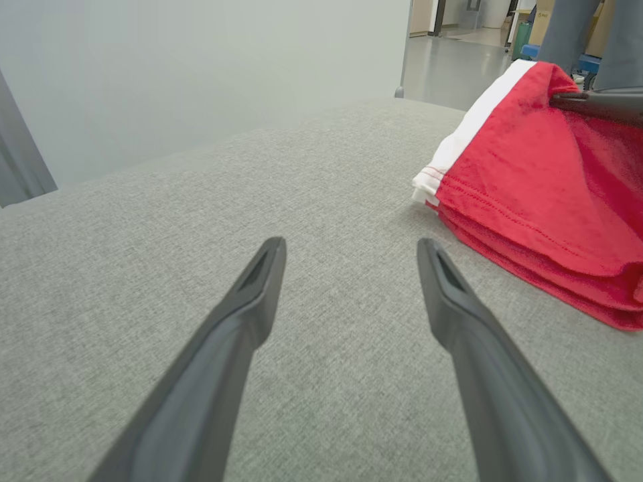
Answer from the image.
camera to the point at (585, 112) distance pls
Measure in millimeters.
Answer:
Around 217 millimeters.
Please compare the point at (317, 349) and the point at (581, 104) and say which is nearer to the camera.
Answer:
The point at (317, 349) is closer.
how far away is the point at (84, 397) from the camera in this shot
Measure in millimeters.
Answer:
That's 132 millimeters.
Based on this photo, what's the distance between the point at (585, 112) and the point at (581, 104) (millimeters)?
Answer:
roughly 6 millimeters
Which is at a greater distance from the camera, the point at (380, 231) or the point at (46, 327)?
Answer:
The point at (380, 231) is the farther one.
